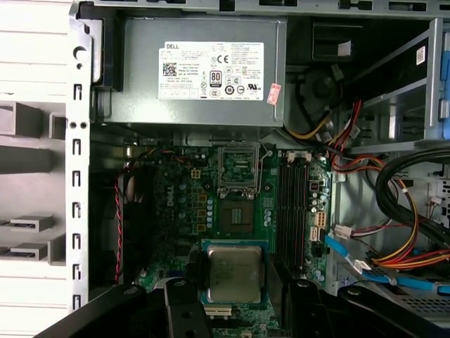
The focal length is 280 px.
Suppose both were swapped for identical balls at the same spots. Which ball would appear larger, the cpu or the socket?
The cpu
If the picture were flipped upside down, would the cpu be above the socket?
Yes
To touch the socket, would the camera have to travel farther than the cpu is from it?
Yes
